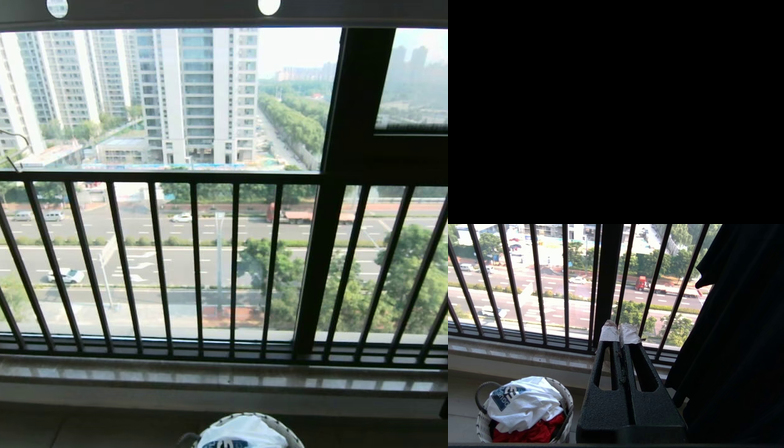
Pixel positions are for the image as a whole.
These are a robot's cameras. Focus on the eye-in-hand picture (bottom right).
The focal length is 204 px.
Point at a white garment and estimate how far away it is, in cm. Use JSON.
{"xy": [526, 401], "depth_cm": 77.0}
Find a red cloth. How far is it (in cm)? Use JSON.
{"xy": [531, 432], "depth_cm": 75.0}
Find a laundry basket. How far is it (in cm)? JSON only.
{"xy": [566, 404], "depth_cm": 90.7}
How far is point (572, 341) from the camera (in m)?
1.186
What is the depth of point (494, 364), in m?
1.203
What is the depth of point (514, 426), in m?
0.726
